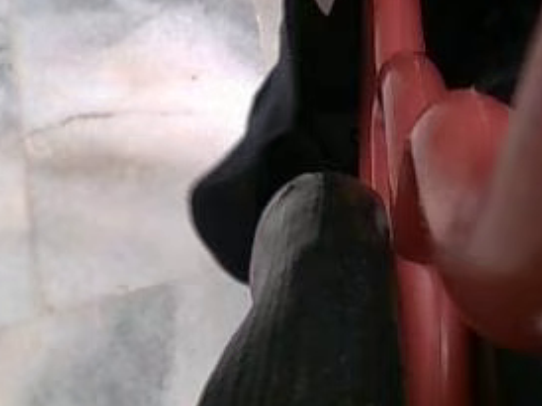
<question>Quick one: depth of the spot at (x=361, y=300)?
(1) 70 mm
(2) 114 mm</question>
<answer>1</answer>
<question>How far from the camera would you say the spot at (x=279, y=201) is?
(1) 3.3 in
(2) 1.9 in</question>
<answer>1</answer>
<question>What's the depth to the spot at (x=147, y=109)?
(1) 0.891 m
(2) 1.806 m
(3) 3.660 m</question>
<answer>1</answer>
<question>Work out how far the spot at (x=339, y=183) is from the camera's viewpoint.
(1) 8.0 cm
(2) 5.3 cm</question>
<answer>1</answer>
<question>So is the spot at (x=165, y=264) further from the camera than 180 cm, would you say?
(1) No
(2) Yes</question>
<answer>1</answer>
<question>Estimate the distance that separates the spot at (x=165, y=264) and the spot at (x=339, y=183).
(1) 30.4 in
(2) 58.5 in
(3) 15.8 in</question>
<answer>1</answer>
